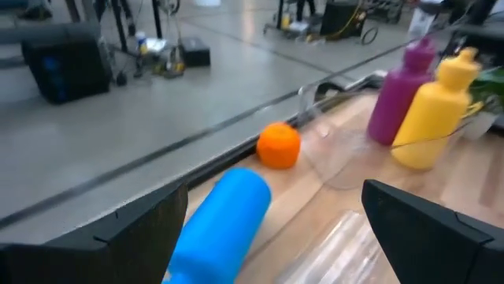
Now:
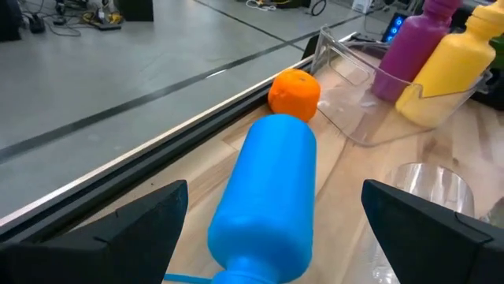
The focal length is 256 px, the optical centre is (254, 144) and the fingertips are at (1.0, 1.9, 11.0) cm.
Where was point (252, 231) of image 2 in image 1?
[194, 262]
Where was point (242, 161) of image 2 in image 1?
[202, 208]
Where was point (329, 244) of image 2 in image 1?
[270, 278]
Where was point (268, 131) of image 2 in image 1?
[228, 184]
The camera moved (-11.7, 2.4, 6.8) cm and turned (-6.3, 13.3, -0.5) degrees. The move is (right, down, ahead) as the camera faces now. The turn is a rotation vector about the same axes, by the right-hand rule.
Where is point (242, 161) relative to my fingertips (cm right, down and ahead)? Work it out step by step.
Same point in image 1: (202, 208)
Lens distortion: small
Corrected for the turn = (202, 208) rotated by (6.3, -13.3, 0.5) degrees = (137, 182)
Disparity in x = 137 − 242 = -105 px
Pixels from centre = 137 − 254 = -117 px
Depth = (focal length × move right − pixels from centre × move ahead) / disparity = (256 × (-11.7) − (-117) × 6.8) / (-105) = (-2995.2 − (-795.6)) / (-105) = -2199.6 / (-105) = 20.9 cm
Right of the camera = (x − centre x) × depth / focal length = (242 − 254) × 20.9 / 256 = -1.0 cm
Down from the camera = (y − centre y) × depth / focal length = (161 − 144) × 20.9 / 256 = 1.4 cm
Offset = (right, down, depth) − fingertips = (-1.0, 1.4, 20.9) − (1.0, 1.9, 11.0) = (-2.0, -0.5, 9.9) cm
If I closed now, would that point be between the fingertips? no
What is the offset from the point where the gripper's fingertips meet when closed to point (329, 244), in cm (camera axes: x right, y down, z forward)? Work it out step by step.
Same point in image 1: (270, 278)
Lens distortion: small
Corrected for the turn = (270, 278) rotated by (6.3, -13.3, 0.5) degrees = (210, 245)
Disparity in x = 210 − 329 = -119 px
Pixels from centre = 210 − 254 = -44 px
Depth = (focal length × move right − pixels from centre × move ahead) / disparity = (256 × (-11.7) − (-44) × 6.8) / (-119) = (-2995.2 − (-299.2)) / (-119) = -2696 / (-119) = 22.7 cm
Right of the camera = (x − centre x) × depth / focal length = (329 − 254) × 22.7 / 256 = 6.7 cm
Down from the camera = (y − centre y) × depth / focal length = (244 − 144) × 22.7 / 256 = 8.9 cm
Offset = (right, down, depth) − fingertips = (6.7, 8.9, 22.7) − (1.0, 1.9, 11.0) = (5.7, 7.0, 11.7) cm
If I closed now, would that point be between the fingertips? no
